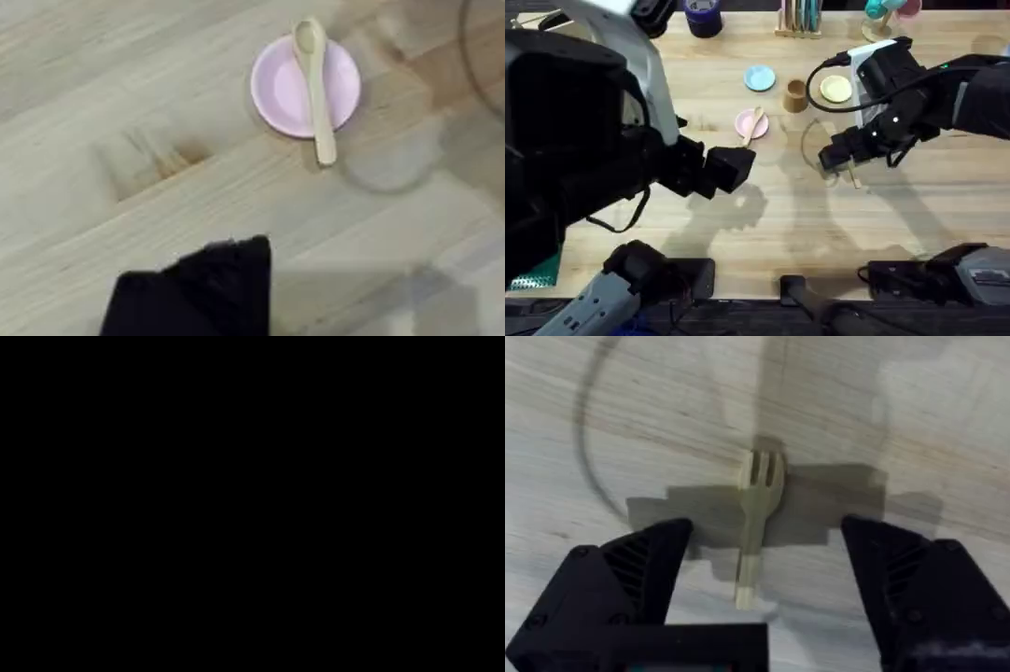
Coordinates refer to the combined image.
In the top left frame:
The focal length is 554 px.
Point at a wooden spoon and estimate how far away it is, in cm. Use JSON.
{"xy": [314, 81], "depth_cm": 39.5}
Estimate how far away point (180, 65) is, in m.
0.413
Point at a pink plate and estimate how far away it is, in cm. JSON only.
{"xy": [277, 93], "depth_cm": 40.7}
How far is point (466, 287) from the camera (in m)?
0.391
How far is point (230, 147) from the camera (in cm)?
40.3
